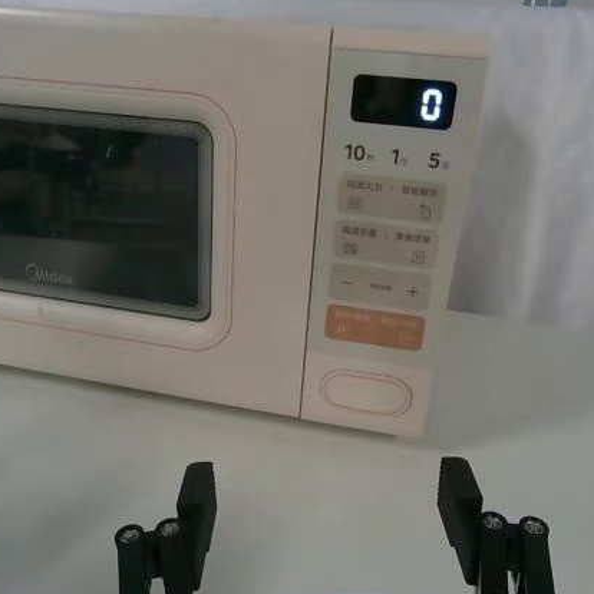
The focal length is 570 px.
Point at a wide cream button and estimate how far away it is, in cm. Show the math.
Position in the image: (368, 393)
Edge pixels: (320, 385), (411, 399)
Span in the image = √((411 - 320)² + (399 - 385)²) = 92 px
Real span ≈ 5.8 cm
Distance = focal length × real span / span in the image = 570 × 5.8 / 92 = 35.9 cm
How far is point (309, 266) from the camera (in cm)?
33.3
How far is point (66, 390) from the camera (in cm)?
40.4
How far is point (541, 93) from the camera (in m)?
0.578
